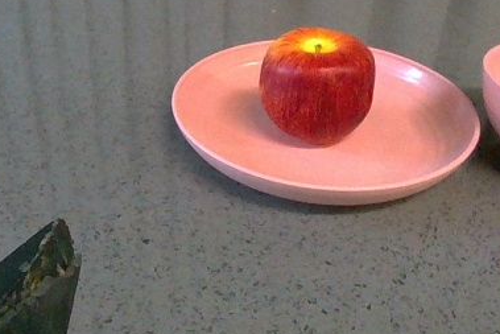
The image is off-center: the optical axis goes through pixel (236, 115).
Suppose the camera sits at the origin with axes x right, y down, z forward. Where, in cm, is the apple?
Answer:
(4.6, -1.7, 30.0)
